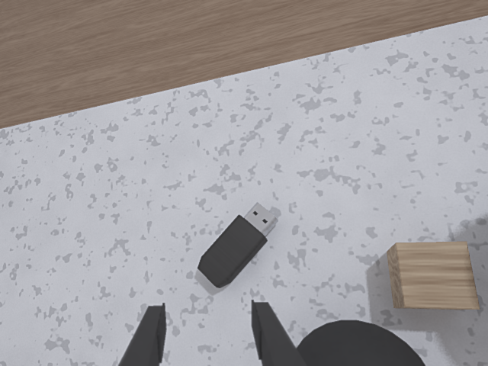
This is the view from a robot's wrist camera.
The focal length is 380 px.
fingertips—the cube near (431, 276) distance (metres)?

0.101 metres

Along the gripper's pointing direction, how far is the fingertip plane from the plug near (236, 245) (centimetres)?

7.8 centimetres

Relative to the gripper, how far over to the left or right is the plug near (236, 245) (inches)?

0.7 inches to the right

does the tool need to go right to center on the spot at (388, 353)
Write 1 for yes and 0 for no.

1

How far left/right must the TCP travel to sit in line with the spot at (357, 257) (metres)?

0.078 metres to the right

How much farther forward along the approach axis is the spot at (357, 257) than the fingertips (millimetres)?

71 millimetres

